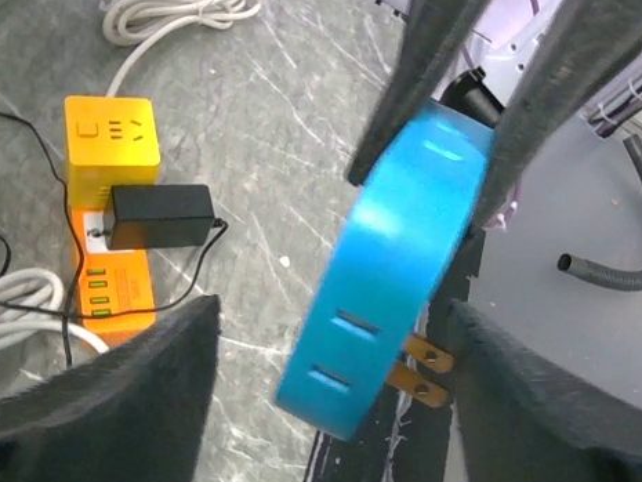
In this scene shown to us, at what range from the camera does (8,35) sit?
53.8cm

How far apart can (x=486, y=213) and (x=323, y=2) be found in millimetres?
692

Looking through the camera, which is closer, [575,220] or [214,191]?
[214,191]

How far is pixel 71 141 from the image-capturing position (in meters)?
0.411

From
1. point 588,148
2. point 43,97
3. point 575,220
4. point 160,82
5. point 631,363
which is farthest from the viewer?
point 588,148

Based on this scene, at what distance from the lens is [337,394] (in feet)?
0.327

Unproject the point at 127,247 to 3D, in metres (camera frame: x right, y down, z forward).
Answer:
(-0.143, 0.005, 0.452)

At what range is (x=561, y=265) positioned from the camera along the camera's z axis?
68.0 cm

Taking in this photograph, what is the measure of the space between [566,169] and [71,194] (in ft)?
2.036

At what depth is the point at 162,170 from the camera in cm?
53.6

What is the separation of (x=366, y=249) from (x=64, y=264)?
0.426 metres

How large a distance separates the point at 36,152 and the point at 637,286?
661 millimetres

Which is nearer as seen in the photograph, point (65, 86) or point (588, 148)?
point (65, 86)

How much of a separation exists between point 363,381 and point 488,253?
57.8 centimetres

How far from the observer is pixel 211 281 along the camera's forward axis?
504mm

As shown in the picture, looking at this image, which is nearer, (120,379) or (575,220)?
(120,379)

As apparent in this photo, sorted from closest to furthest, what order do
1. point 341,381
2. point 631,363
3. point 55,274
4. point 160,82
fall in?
1. point 341,381
2. point 55,274
3. point 160,82
4. point 631,363

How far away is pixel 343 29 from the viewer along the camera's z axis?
0.733 m

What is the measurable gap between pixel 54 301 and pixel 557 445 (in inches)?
15.79

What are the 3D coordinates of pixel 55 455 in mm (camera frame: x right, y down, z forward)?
(-31, 26, 73)

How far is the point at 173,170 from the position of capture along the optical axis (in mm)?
540

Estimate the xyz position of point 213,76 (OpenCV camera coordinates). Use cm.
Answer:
(-10.8, -16.6, 61.1)

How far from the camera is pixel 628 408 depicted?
8.1 cm
